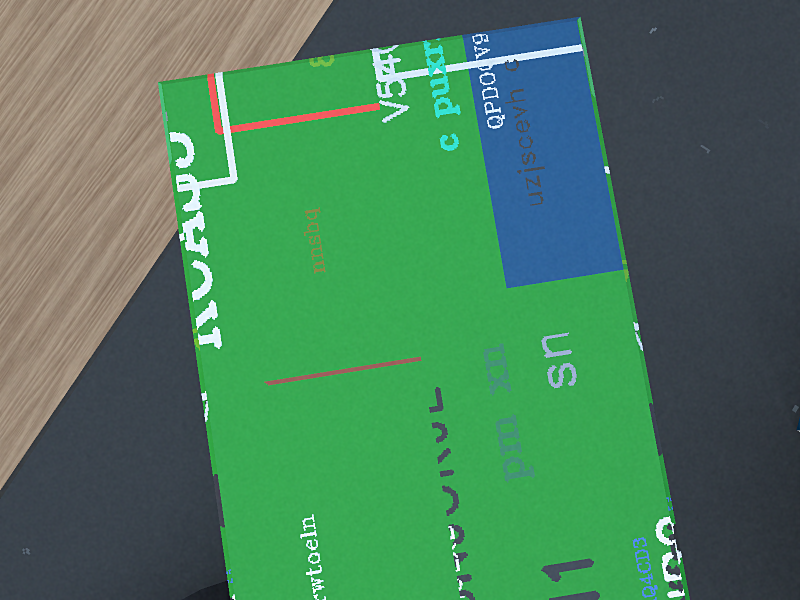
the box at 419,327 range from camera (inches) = 6.1
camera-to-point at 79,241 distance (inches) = 45.6
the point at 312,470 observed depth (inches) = 6.0
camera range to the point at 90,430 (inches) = 12.3
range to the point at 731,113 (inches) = 12.7
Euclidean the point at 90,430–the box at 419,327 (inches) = 7.2
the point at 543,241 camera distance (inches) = 6.2
